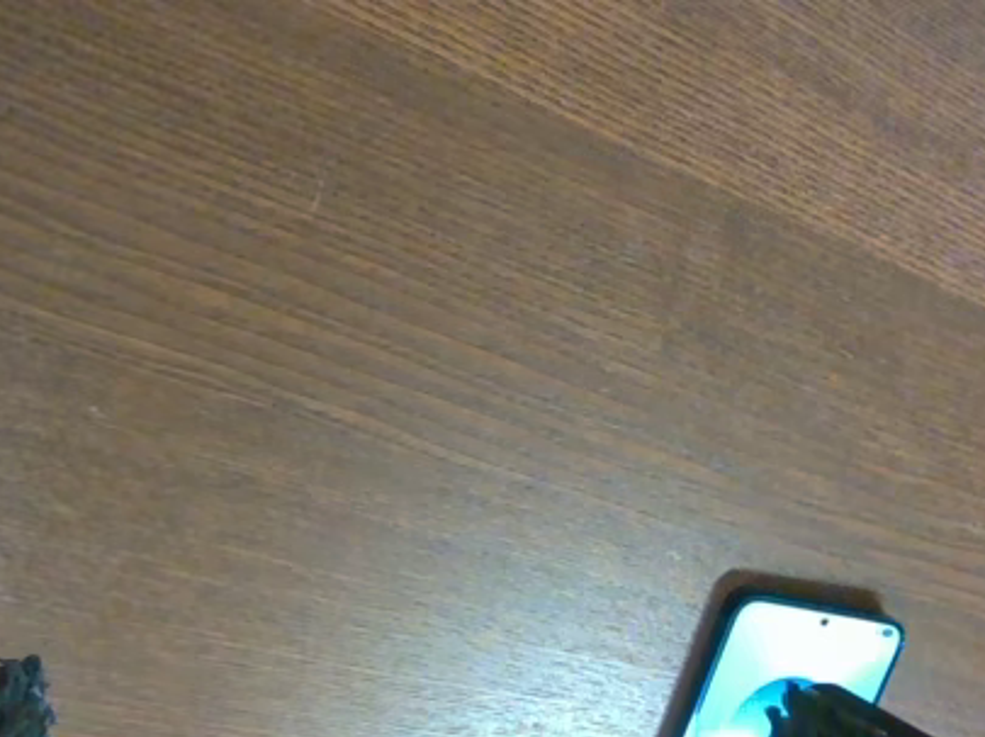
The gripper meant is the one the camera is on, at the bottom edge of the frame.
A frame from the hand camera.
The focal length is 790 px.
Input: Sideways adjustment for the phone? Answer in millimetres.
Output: right 132
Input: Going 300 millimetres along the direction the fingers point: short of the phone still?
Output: Nope
